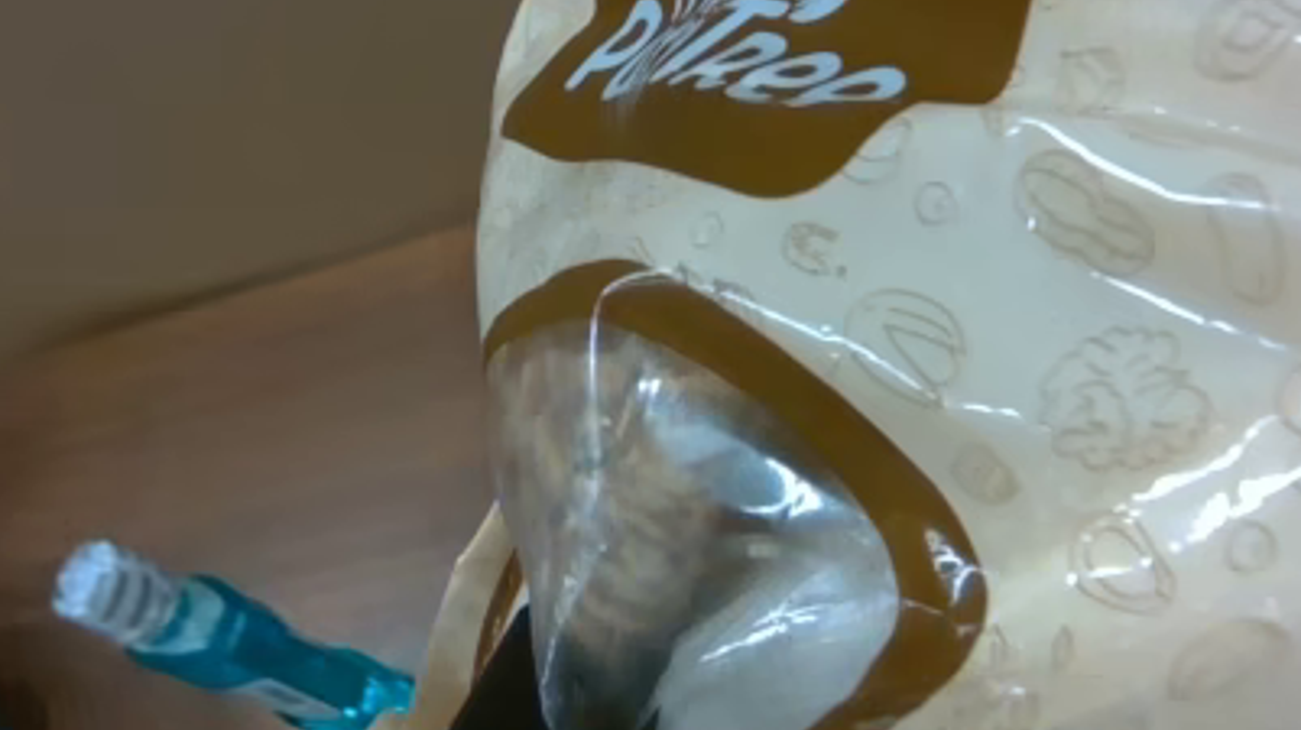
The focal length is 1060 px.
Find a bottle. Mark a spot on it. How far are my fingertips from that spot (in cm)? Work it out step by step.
Where the fingertips would meet: at (622, 657), depth ≈ 9.5 cm
Bottle: at (193, 627), depth ≈ 40.2 cm
Forward = object depth - fingertip depth = 40.2 - 9.5 = 30.7 cm
Right of the fingertips ≈ -16.6 cm
Down from the fingertips ≈ 10.2 cm
Total distance = √(forward² + right² + down²) = √(30.7² + (-16.6)² + 10.2²) = 36.4 cm
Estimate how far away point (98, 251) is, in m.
0.766
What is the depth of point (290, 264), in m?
0.764
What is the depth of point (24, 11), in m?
0.598
